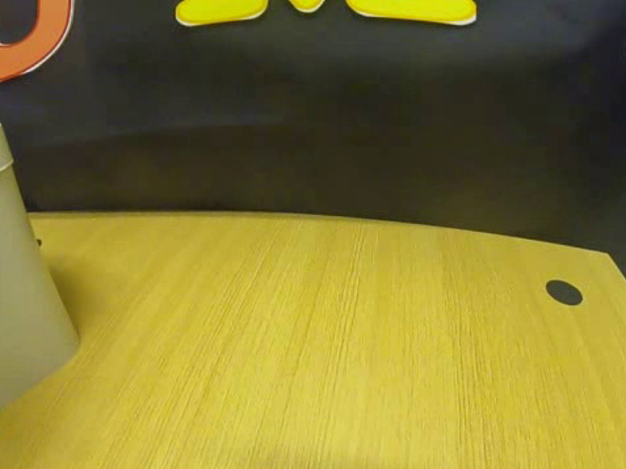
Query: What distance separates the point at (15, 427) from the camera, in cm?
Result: That's 29.2 cm.
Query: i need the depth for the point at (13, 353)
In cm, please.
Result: I'd say 31.9 cm.
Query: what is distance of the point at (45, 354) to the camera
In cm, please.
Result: Roughly 35.0 cm.
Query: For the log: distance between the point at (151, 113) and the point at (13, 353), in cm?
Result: About 38.7 cm apart.
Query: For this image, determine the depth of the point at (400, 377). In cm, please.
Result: The depth is 36.1 cm.
